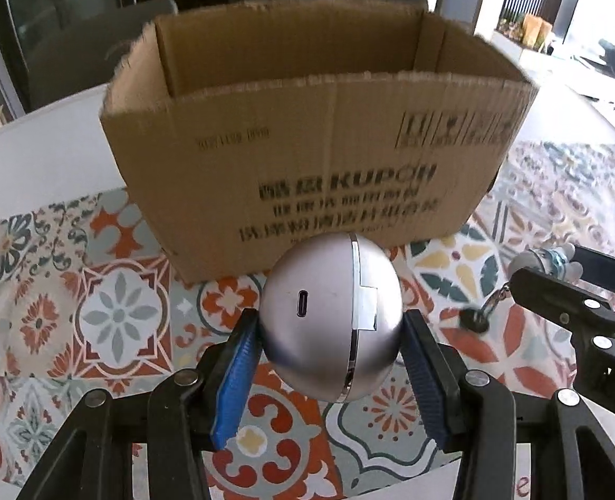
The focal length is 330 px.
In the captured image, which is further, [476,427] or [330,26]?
[330,26]

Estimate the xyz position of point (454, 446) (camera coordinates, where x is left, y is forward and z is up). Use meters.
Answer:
(-0.034, 0.061, -0.047)

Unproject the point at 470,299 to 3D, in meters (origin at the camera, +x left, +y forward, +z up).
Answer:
(-0.126, 0.227, -0.039)

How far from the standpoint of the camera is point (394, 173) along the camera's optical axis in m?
0.173

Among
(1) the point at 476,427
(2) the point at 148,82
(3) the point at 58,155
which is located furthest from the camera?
(3) the point at 58,155

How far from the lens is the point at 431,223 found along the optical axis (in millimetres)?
231

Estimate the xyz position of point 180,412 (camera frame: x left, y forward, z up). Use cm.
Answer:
(3.0, 6.5, -3.8)

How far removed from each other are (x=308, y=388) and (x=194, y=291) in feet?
0.489

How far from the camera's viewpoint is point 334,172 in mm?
163

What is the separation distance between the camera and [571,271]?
0.454 feet

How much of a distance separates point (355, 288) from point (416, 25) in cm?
25.1

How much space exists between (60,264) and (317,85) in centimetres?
27.9

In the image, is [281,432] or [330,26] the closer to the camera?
[281,432]

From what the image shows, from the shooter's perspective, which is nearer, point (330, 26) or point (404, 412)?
point (404, 412)

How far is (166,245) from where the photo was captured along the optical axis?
0.184 m

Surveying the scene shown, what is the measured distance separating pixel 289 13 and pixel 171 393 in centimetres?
25.3

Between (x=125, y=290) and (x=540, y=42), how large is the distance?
279.2 cm

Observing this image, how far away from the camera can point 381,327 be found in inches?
4.08

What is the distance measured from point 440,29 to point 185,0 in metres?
3.181

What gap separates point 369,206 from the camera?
0.195 meters

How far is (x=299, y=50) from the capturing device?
0.231 m

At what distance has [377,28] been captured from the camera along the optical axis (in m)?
0.223

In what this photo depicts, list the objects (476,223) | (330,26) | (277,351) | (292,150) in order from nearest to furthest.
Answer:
(277,351), (292,150), (330,26), (476,223)
